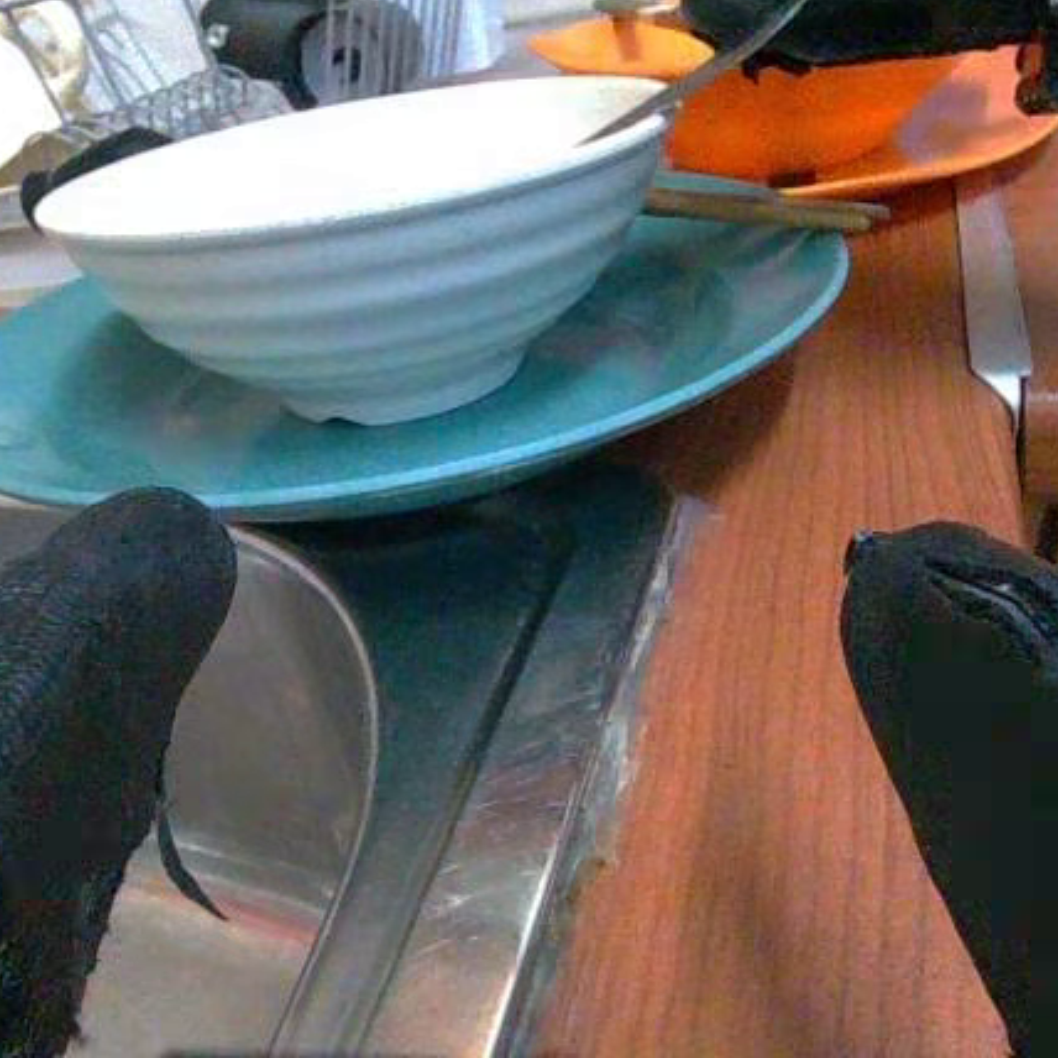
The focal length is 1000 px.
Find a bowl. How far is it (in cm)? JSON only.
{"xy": [364, 241], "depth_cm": 18.7}
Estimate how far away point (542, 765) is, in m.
0.162
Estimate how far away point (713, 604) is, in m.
0.193
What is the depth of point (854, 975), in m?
0.127
